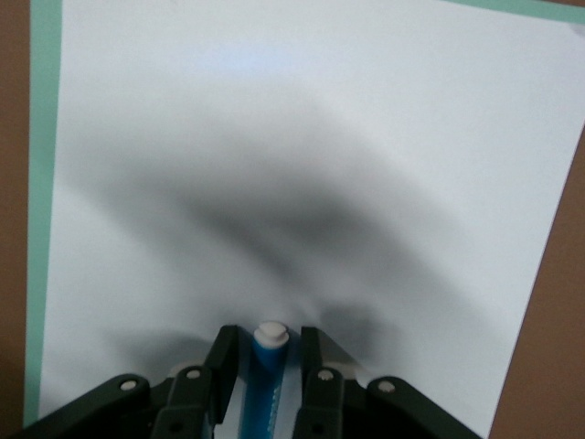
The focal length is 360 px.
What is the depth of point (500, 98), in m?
0.141
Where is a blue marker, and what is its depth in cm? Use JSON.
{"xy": [271, 336], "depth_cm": 14.9}
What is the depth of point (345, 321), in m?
0.158
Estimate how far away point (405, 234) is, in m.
0.150
